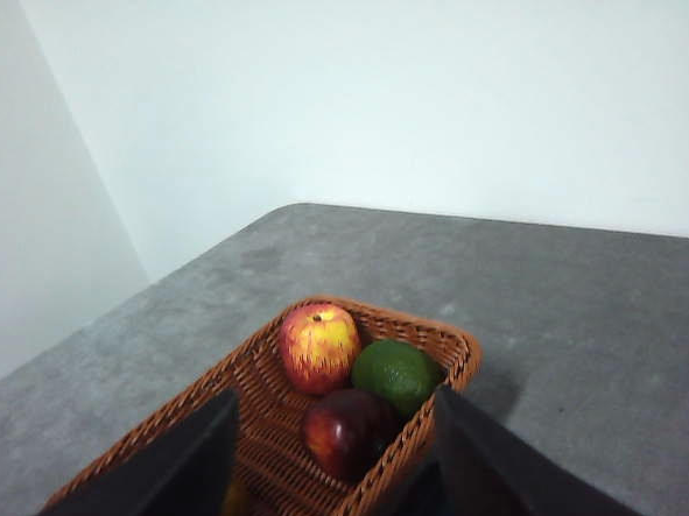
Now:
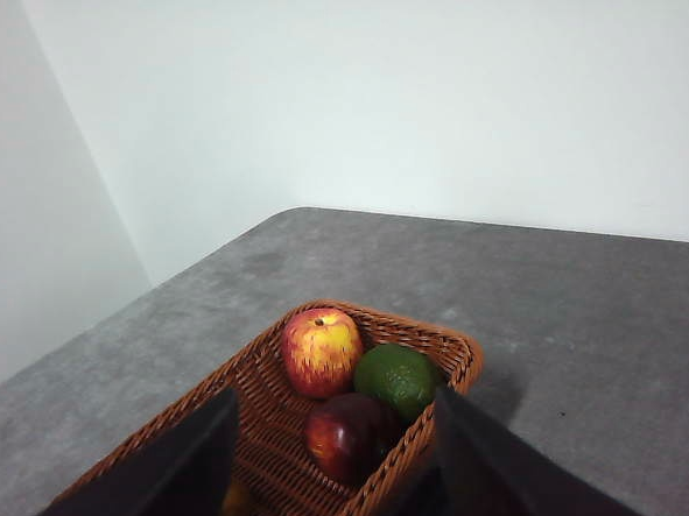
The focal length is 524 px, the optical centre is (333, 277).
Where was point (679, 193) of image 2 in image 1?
[678, 188]
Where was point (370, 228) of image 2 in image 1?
[368, 224]
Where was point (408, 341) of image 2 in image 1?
[406, 337]
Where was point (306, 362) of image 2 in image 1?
[303, 358]
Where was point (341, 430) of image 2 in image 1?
[338, 426]
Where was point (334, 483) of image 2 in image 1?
[331, 480]
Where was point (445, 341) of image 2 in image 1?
[443, 337]
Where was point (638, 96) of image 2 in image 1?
[637, 90]
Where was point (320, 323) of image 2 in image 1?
[317, 319]
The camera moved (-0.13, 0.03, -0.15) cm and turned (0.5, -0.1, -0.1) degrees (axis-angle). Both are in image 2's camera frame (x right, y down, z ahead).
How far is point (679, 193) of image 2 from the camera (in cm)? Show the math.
In image 1: (678, 188)
Lens distortion: small
Without the rotation = (678, 188) rotated by (-0.5, 0.1, 0.1) degrees = (679, 193)
Disparity in x = 679 − 679 = 0 px, too small to triangulate
Depth by eye ≈ 54.1 cm
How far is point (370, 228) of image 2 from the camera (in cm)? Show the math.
In image 1: (368, 224)
Lens distortion: small
Without the rotation = (368, 224) rotated by (-0.5, 0.1, 0.1) degrees = (369, 229)
Disparity in x = 369 − 370 = -1 px, too small to triangulate
Depth by eye ≈ 77.3 cm
